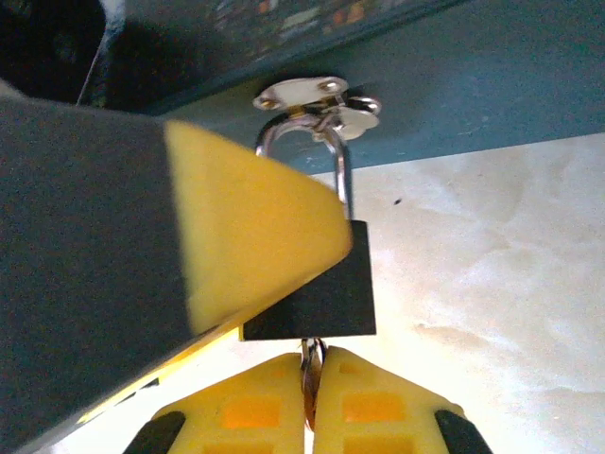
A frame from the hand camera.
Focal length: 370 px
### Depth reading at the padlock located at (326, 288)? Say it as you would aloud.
eight centimetres

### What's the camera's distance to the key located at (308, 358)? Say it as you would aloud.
eight centimetres

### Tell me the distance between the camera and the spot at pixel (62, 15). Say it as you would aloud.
eleven centimetres

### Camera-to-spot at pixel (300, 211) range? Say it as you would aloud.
seven centimetres

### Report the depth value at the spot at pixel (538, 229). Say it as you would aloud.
eleven centimetres

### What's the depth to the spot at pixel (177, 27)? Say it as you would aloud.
ten centimetres

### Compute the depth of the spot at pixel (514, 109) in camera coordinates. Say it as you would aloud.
nine centimetres

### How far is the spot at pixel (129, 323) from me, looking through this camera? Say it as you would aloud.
five centimetres

